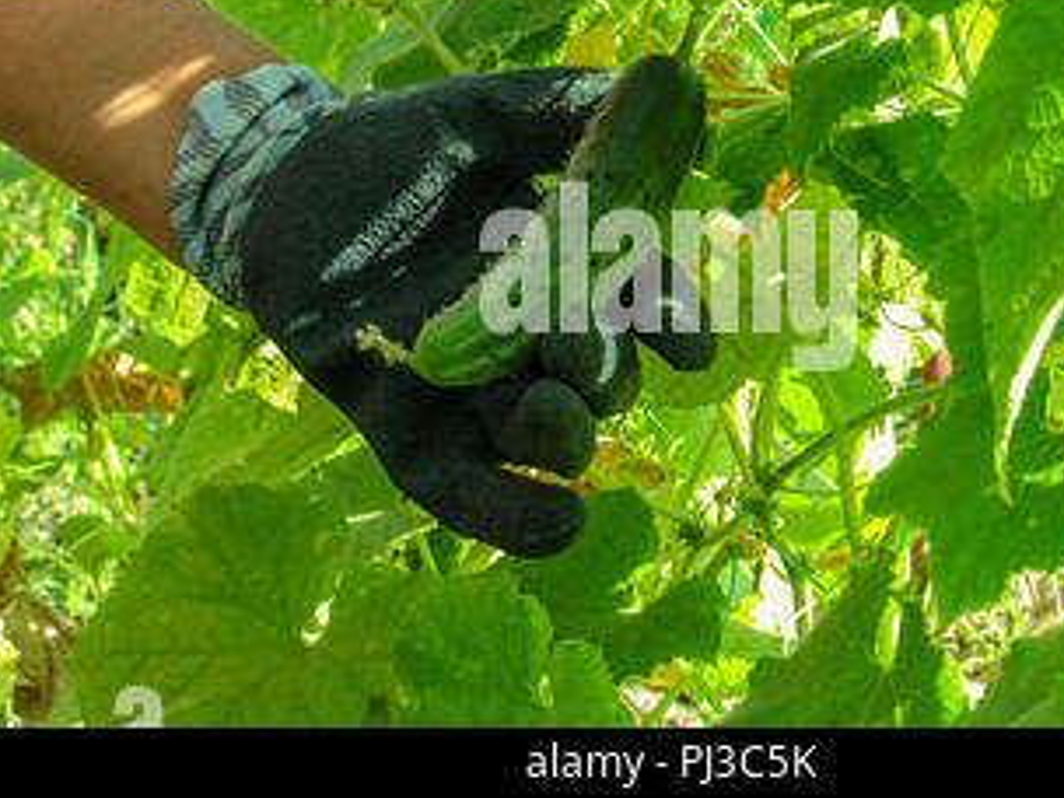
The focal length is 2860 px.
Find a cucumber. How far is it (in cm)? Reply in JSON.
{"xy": [614, 180], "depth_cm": 76.0}
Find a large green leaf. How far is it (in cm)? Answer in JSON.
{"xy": [243, 617], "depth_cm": 81.9}
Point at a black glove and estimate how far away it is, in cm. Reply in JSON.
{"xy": [414, 260], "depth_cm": 81.3}
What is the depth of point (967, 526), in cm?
68.5
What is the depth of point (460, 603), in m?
0.730
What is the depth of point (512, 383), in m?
0.761
